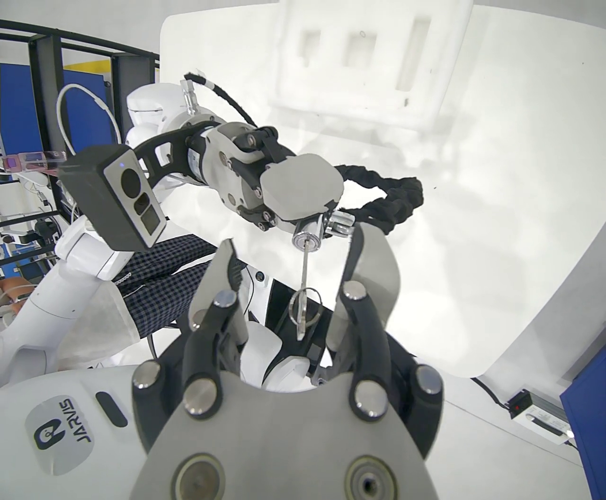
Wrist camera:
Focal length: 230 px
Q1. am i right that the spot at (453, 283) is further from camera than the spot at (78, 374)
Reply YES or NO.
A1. YES

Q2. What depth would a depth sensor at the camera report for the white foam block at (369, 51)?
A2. 33.9 cm

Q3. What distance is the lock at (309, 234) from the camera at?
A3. 13.8 cm

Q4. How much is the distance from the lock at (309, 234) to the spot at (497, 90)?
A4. 39.1 cm

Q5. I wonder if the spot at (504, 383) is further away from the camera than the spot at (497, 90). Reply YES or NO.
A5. YES

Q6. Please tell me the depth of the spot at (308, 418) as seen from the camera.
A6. 5.4 cm

